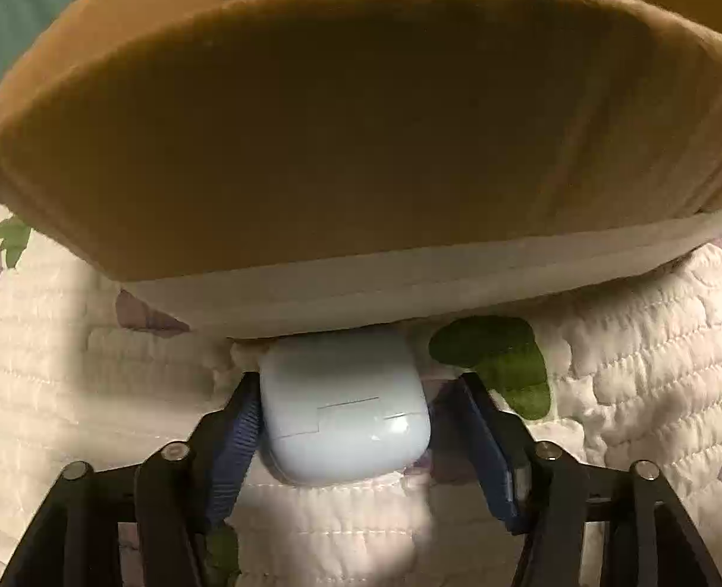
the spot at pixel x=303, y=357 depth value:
93 mm
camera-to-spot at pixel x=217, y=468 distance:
68 mm
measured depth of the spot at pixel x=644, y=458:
80 mm
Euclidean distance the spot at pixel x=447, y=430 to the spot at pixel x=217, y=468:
62 mm
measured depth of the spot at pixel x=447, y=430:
96 mm
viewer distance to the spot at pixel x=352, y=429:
83 mm
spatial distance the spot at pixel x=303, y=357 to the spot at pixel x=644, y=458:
110 mm
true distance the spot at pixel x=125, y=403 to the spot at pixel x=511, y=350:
122 mm
